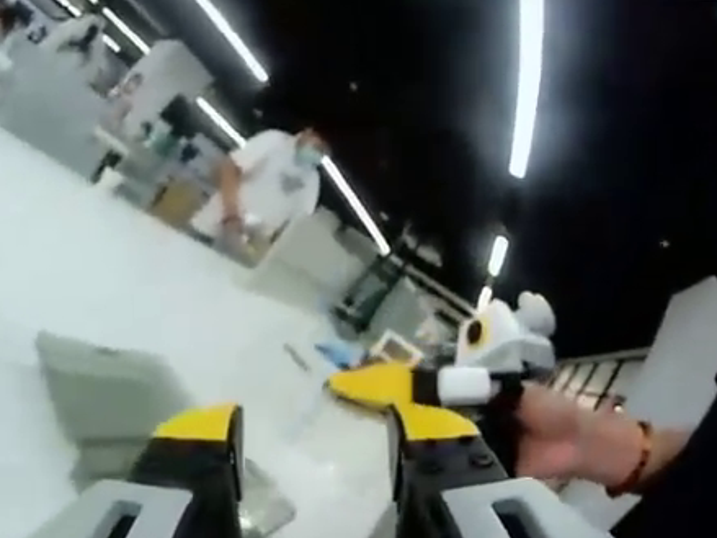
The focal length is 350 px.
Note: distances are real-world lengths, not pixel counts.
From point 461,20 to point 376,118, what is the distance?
76.03 inches

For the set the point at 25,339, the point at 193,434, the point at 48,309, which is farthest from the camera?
the point at 48,309

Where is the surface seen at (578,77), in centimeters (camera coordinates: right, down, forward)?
(160.6, -128.7, 180.3)

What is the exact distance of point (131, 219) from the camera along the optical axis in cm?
88.8

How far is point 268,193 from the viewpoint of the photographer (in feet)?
5.47

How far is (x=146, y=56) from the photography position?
363.2cm

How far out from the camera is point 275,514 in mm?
260

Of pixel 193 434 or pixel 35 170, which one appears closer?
pixel 193 434

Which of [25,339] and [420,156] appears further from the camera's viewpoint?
[420,156]

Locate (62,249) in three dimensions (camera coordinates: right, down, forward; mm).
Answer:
(-481, -28, 418)

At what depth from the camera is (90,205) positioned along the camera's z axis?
2.257 feet

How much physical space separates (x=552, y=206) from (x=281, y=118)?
3837 millimetres

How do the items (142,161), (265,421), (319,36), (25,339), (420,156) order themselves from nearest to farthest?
(25,339)
(265,421)
(142,161)
(319,36)
(420,156)

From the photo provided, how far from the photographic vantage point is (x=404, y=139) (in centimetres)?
394.7

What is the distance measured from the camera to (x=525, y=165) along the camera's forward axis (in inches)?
95.68

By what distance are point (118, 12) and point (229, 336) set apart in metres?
5.38

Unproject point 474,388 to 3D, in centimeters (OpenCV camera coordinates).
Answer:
(7.4, 7.4, 20.1)

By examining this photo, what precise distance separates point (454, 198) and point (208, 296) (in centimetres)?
406.4

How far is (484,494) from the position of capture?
0.196ft

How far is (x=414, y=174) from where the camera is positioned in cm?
446.7

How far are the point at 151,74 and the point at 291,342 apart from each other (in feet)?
16.25

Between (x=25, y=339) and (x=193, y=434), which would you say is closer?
(x=193, y=434)

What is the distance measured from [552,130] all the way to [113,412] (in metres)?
3.15
